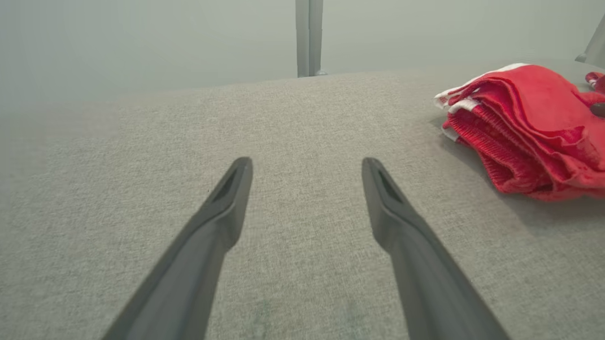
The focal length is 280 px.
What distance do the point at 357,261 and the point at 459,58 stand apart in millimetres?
872

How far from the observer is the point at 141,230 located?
0.190 m

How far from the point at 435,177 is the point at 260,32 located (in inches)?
22.44

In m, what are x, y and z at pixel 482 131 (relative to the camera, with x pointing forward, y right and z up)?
(0.223, 0.148, 0.032)

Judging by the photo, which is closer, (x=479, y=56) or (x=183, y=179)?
(x=183, y=179)

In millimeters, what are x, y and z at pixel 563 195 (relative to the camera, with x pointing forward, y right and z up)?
(181, 175, -18)

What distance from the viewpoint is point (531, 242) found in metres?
0.184

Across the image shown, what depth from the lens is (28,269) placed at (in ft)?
0.555

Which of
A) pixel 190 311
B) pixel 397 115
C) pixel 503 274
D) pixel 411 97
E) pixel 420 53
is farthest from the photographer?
pixel 420 53

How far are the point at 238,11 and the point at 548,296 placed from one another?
679 mm

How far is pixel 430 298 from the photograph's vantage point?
0.065 meters

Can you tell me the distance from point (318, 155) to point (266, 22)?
516 millimetres

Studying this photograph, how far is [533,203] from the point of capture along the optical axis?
206mm

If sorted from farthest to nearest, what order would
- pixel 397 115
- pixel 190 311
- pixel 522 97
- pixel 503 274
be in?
pixel 397 115 > pixel 522 97 > pixel 503 274 > pixel 190 311

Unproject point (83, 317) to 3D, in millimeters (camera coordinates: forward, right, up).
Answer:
(150, -121, -82)

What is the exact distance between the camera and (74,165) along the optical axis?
243 mm

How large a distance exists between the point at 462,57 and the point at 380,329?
90.8 cm

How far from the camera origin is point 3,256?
0.574 ft

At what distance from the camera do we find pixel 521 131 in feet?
0.638

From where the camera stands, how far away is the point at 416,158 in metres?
0.242

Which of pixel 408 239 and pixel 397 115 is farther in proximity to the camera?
pixel 397 115

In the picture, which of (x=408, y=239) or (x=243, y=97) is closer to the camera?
(x=408, y=239)

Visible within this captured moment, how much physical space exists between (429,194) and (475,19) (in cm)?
80.0
